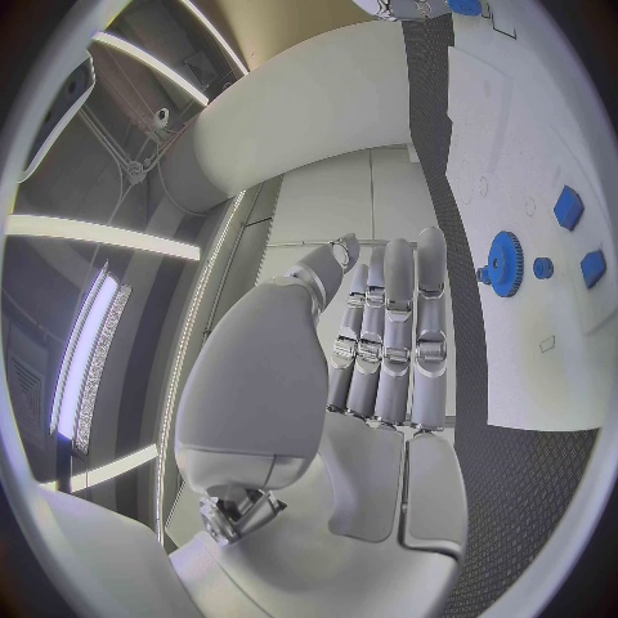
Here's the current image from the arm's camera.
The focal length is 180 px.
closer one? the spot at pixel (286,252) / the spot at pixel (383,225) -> spot at pixel (383,225)
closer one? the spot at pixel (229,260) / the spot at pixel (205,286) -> spot at pixel (205,286)
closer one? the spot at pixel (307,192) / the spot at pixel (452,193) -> spot at pixel (452,193)
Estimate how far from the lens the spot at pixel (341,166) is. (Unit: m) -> 1.4
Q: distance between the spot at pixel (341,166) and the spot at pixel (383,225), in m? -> 0.7
